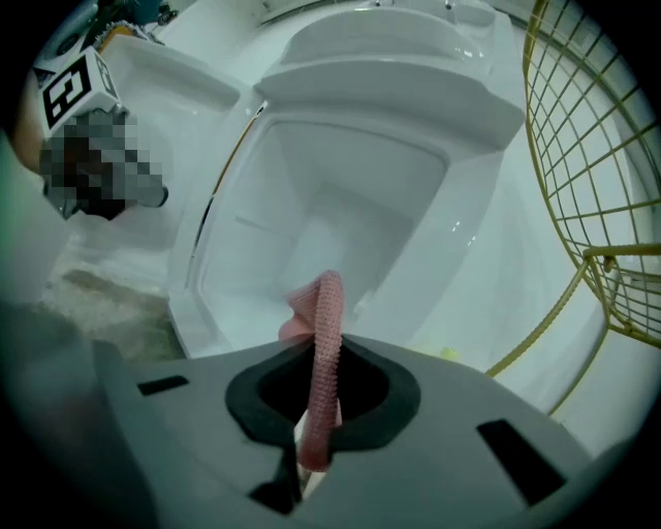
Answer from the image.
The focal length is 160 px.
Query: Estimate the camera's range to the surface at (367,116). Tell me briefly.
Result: In this image, the depth of the surface at (367,116) is roughly 110 millimeters.
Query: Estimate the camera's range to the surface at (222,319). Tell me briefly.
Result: In this image, the depth of the surface at (222,319) is roughly 208 millimeters.
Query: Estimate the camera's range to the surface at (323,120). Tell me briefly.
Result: In this image, the depth of the surface at (323,120) is roughly 131 millimeters.
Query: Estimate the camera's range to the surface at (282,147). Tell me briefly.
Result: In this image, the depth of the surface at (282,147) is roughly 203 millimeters.
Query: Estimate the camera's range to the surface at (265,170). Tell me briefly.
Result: In this image, the depth of the surface at (265,170) is roughly 210 millimeters.
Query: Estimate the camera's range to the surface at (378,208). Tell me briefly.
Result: In this image, the depth of the surface at (378,208) is roughly 261 millimeters.
